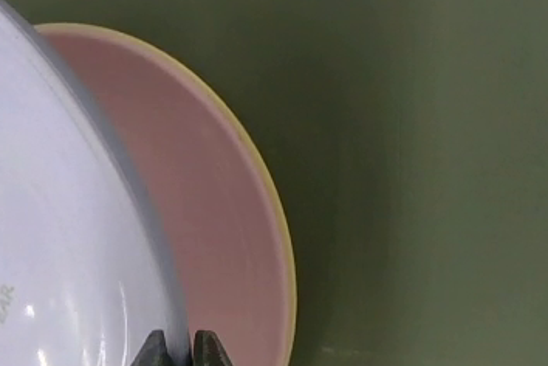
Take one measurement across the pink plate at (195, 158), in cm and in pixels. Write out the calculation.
Real size: about 13.0 cm
Edge pixels: (119, 32), (287, 364)
Apparent size = sqrt((287 - 119)^2 + (364 - 32)^2) = 372 px
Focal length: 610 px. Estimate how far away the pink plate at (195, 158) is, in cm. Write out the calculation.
Depth = focal length * real size / apparent size = 610 * 13.0 / 372 = 21.3 cm
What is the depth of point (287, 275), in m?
0.199
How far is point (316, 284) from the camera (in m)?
0.228
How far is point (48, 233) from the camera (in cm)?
16.1
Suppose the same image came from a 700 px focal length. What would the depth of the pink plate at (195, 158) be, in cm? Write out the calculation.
Depth = focal length * real size / apparent size = 700 * 13.0 / 372 = 24.5 cm
